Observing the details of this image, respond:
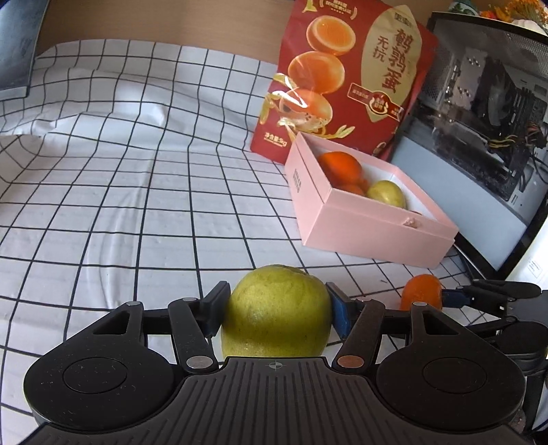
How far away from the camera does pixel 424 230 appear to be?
0.852ft

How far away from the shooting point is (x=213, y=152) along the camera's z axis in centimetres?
39.3

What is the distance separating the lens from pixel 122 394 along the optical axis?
4.2 centimetres

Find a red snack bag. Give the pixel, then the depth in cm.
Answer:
(349, 75), 34.3 cm

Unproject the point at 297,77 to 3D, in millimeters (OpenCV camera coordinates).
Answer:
(35, -233, 355)

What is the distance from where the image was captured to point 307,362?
0.06 metres

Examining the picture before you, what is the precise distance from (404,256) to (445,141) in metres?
0.32

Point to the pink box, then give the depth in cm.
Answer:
[370, 236], 25.5 cm

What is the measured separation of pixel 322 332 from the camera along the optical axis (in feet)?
0.37

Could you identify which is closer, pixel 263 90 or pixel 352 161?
pixel 352 161

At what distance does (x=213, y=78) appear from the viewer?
383 millimetres

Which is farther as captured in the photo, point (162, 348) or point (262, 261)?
point (262, 261)

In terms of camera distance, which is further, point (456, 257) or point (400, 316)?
point (456, 257)

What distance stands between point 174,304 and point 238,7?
0.46 m

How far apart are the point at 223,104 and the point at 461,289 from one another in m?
0.45

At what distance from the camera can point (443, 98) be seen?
0.39 metres

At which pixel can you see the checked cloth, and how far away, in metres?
[137,205], 0.228 metres

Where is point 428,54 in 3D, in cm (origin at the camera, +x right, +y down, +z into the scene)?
(28.6, -32.1, 33.3)

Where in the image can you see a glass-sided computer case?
(480,120)

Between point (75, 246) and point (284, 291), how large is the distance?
0.573 ft

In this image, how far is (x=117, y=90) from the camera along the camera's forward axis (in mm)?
292

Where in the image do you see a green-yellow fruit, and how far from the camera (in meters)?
[274, 318], 0.107 meters
